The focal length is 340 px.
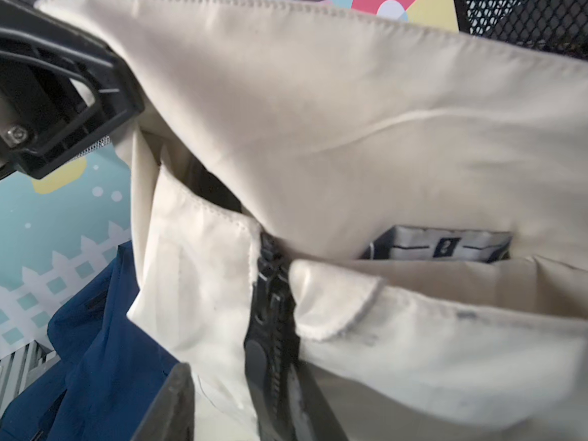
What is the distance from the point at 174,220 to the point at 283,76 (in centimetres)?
5.1

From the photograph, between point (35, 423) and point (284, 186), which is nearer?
point (284, 186)

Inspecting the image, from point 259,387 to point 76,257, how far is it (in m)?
0.715

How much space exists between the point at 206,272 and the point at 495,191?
0.278 feet

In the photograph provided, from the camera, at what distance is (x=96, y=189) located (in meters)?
0.629

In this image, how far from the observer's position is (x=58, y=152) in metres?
0.120

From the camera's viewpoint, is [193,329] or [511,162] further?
[193,329]

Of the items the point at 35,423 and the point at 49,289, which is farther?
the point at 49,289

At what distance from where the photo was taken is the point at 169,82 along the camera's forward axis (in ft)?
0.269

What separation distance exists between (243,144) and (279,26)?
29mm

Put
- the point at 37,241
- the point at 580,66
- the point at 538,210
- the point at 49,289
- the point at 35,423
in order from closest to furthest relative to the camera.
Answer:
the point at 580,66
the point at 538,210
the point at 35,423
the point at 37,241
the point at 49,289

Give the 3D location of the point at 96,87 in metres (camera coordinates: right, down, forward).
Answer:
(-0.059, -0.037, 0.092)

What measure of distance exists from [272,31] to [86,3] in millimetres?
53

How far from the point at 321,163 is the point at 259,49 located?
33 millimetres

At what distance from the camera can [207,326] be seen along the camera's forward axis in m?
0.114

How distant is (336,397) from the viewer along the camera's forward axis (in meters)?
0.101

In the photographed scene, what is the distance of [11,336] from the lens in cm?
63.4

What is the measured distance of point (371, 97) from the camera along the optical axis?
8.9 centimetres

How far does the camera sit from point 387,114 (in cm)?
9.2

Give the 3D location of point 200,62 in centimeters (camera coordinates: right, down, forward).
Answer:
(-2.5, -3.9, 8.4)

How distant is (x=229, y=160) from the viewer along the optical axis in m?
0.087

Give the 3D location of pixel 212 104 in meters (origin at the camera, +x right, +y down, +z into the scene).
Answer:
(-0.022, -0.029, 0.086)

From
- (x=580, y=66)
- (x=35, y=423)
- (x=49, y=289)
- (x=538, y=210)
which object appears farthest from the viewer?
(x=49, y=289)
